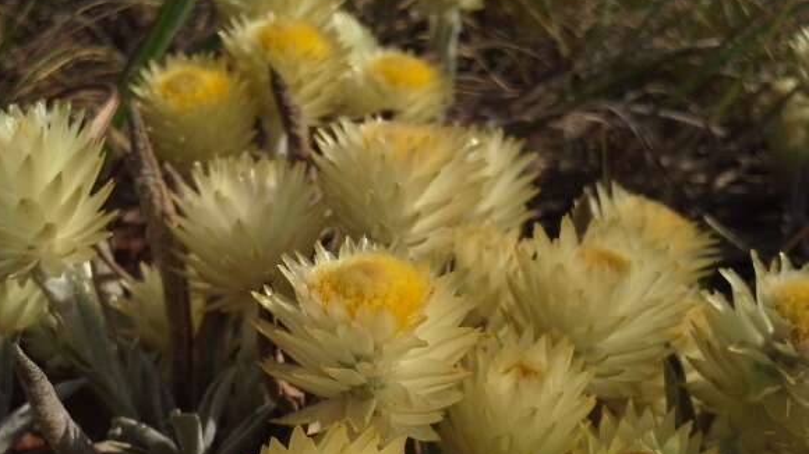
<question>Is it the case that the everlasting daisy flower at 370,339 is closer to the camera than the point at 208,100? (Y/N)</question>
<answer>Y</answer>
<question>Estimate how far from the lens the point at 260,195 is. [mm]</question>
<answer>Approx. 192 mm</answer>
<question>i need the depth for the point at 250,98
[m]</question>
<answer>Approx. 0.231 m</answer>
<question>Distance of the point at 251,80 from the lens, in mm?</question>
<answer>Approx. 230 mm</answer>
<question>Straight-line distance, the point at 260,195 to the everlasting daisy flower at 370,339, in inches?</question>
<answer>Approx. 1.3 in</answer>
